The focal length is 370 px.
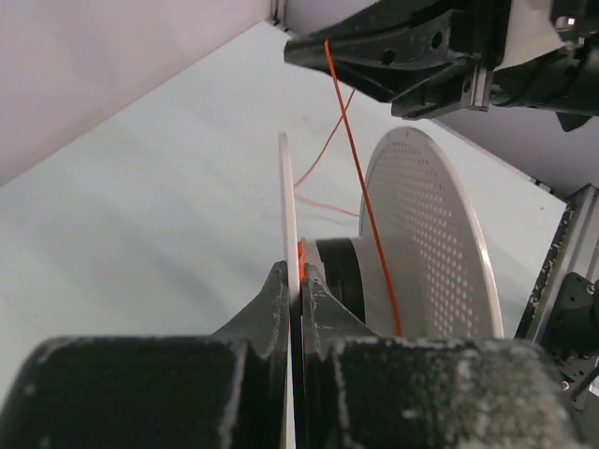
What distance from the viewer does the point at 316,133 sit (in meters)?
0.649

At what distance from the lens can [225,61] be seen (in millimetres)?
709

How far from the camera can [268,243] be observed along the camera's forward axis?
0.533 metres

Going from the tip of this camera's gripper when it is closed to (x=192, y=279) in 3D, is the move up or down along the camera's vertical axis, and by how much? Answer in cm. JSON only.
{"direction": "down", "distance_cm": 5.2}

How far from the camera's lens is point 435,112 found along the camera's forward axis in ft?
0.763

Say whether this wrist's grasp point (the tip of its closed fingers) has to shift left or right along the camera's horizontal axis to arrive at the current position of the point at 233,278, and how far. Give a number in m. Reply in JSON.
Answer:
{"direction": "left", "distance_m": 0.093}

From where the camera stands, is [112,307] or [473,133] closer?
[112,307]

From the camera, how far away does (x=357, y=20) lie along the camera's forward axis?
0.704ft

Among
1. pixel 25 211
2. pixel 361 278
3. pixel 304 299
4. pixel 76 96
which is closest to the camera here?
pixel 304 299

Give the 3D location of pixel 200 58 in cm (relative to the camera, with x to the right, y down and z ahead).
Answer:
(-19.8, -32.8, 70.5)

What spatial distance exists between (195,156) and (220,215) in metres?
0.118

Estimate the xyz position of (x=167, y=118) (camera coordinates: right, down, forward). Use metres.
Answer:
(-0.231, -0.186, 0.620)

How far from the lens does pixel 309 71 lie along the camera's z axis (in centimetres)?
72.7

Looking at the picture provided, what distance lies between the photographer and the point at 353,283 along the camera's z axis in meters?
0.191

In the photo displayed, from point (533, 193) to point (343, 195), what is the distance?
1.178 feet

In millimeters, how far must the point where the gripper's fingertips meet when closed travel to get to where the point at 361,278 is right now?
57

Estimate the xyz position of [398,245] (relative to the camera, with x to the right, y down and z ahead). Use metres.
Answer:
(0.052, 0.010, 0.201)

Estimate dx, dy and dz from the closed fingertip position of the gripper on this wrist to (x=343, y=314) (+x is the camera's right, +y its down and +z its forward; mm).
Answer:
(12, 4, -58)

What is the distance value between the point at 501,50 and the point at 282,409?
7.27 inches

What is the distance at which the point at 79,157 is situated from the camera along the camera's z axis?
0.560 meters

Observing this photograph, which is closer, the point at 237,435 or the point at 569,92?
the point at 237,435

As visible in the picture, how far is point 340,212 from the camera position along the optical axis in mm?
575

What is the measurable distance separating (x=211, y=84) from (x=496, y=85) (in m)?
0.572

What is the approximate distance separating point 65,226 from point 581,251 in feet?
2.628

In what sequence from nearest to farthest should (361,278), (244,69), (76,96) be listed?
(361,278) → (76,96) → (244,69)

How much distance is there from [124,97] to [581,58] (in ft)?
2.067
